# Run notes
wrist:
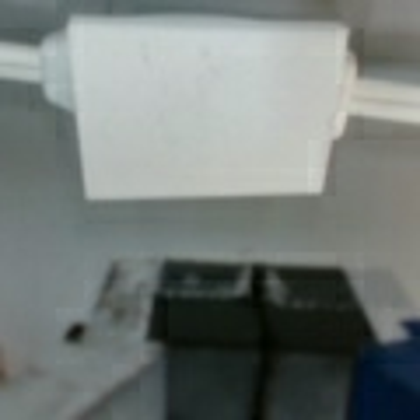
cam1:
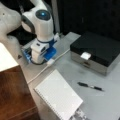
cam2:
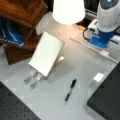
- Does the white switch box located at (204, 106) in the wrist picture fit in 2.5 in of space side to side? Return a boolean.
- true
